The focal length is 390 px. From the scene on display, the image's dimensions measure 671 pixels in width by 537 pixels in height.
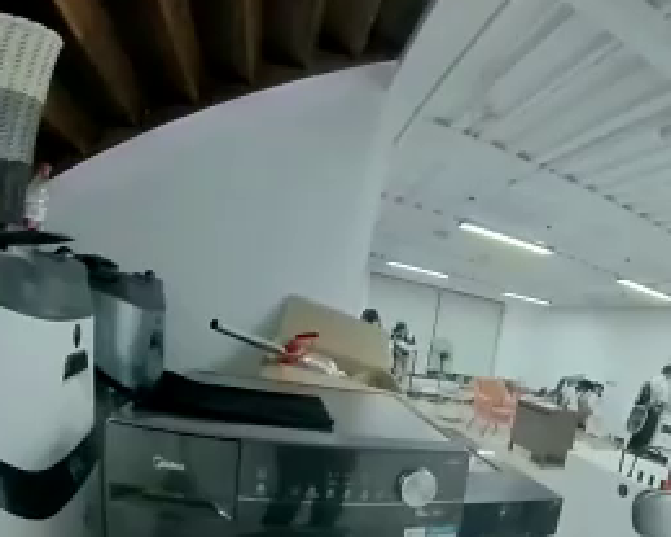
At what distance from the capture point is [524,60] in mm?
1961

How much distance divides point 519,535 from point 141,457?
45.36 inches

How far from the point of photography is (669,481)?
1656mm

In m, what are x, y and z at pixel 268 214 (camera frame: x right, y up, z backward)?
(-0.341, 0.276, -2.094)

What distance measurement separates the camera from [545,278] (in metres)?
5.319

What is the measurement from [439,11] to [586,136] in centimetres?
151.0

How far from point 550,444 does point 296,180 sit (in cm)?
403.8

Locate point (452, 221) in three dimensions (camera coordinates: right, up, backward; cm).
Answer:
(138.8, 60.7, -472.6)

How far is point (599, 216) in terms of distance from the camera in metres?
3.422

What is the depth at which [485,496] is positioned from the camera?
104.1 centimetres

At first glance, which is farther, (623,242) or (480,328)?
(480,328)

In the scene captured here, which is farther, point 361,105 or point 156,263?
point 361,105

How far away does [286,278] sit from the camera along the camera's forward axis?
6.902ft

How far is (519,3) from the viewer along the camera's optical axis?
1.368 meters

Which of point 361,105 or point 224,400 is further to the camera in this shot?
point 361,105

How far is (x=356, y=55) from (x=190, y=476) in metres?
2.130

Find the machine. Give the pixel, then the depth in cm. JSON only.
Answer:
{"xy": [286, 473], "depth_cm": 55.6}

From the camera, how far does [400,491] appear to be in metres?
0.570
